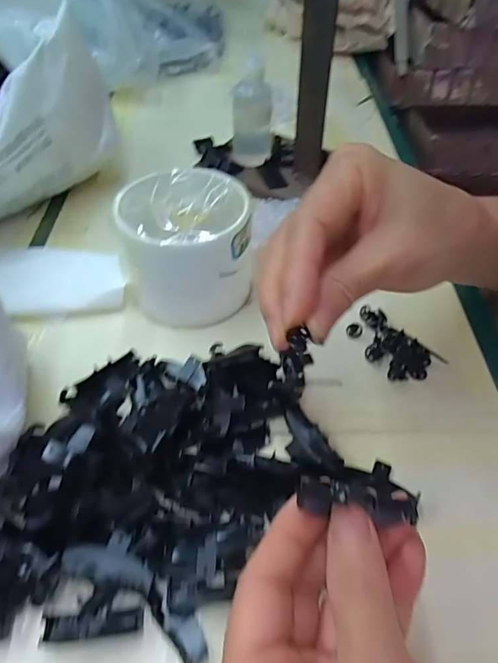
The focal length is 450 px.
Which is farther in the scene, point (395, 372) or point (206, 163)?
point (206, 163)

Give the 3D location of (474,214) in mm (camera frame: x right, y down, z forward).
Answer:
(101, -52, 201)

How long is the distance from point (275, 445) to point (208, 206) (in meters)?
0.155

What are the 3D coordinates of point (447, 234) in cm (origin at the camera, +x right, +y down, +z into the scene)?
(8.6, -4.2, 19.4)

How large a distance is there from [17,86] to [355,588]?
1.167 feet

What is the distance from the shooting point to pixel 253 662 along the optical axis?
132 mm

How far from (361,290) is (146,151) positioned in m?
0.369

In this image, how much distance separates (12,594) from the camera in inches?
7.50

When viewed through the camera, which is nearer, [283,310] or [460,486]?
[283,310]

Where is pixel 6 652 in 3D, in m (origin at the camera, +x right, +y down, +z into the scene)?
(-0.103, 0.136, 0.188)

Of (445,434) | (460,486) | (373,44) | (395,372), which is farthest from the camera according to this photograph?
(373,44)

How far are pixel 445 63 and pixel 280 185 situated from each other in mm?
375

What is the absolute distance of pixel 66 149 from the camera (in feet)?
1.158

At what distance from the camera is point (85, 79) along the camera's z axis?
14.48 inches

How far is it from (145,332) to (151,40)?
46.0 centimetres

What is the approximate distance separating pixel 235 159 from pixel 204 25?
37.0 centimetres

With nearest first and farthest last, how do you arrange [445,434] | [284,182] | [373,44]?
1. [445,434]
2. [284,182]
3. [373,44]

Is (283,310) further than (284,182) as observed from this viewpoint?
No

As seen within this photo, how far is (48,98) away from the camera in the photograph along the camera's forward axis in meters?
0.326

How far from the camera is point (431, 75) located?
609 mm

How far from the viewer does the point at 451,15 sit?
21.94 inches

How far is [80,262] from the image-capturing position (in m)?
0.337

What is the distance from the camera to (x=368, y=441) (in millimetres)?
253
